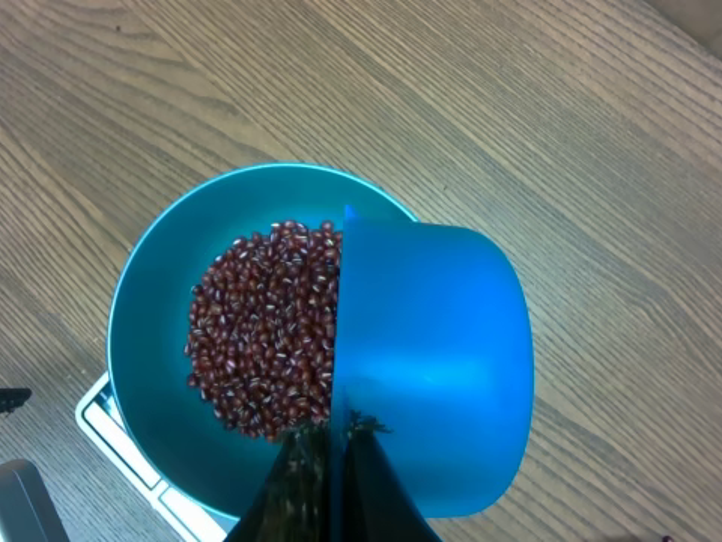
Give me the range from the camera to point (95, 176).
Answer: 34 cm
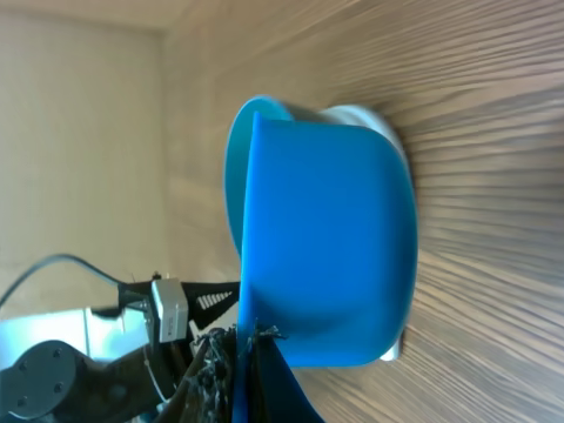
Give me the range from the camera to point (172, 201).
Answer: 103 cm
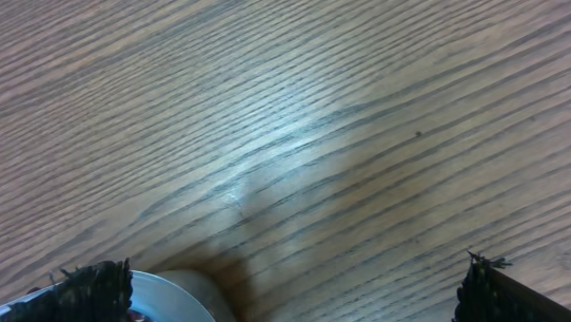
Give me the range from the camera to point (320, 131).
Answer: 19 cm
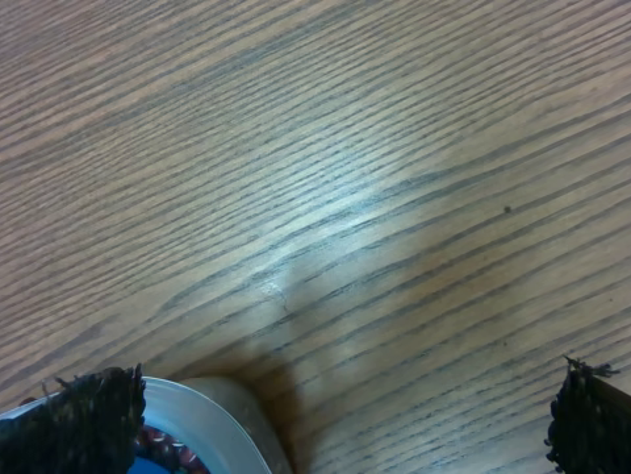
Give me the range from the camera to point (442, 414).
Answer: 18 cm
